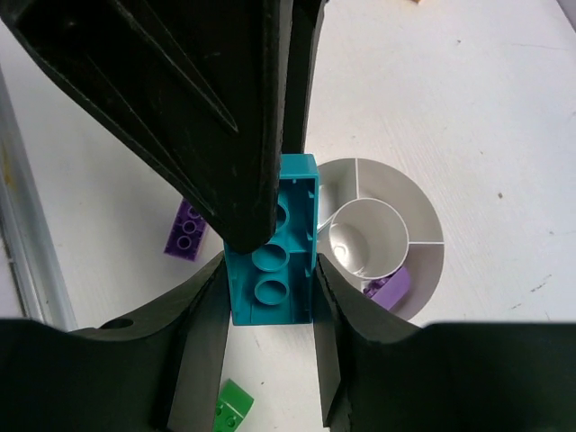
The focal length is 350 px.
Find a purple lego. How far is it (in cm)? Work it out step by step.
Pixel: (189, 229)
Edge pixels: (173, 226), (203, 236)
Span in pixels = sqrt((203 - 173)^2 + (236 - 226)^2) = 32 px
Physical span ≈ 3.2 cm
Distance from the camera = focal length * physical span / span in pixels = 350 * 3.2 / 32 = 35.0 cm
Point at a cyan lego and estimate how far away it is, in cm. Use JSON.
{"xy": [271, 278], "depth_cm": 12.6}
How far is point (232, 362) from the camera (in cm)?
34.6
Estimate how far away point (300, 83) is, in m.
0.12
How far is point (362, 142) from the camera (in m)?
0.41
